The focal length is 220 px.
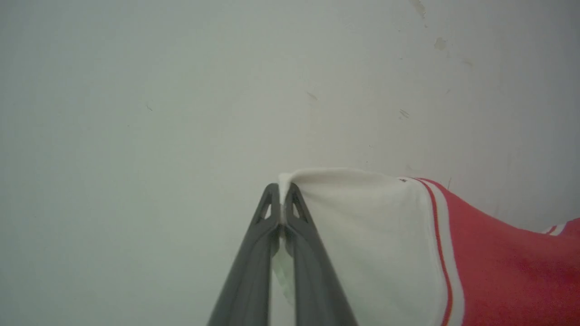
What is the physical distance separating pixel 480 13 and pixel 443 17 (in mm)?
53

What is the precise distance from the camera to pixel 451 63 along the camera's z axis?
0.276 meters

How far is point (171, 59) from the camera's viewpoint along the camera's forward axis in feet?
0.851

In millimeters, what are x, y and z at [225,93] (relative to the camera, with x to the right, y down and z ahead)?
(-74, -77, 267)

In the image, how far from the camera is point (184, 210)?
11.09 inches

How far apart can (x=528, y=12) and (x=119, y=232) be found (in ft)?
2.022

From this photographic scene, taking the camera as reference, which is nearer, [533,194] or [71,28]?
[71,28]

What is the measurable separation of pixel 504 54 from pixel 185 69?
1.338 feet

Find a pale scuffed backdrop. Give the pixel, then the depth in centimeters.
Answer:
[136,90], 25.9 centimeters

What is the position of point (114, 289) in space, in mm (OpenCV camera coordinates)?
(-235, 178, 294)

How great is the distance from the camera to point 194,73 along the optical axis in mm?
263

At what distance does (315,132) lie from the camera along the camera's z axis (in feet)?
0.902

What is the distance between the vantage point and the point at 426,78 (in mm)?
276

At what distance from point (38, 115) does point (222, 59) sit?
8.89 inches

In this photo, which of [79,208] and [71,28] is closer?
[71,28]

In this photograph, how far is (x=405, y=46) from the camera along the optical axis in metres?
0.271

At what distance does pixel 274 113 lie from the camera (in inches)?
10.66
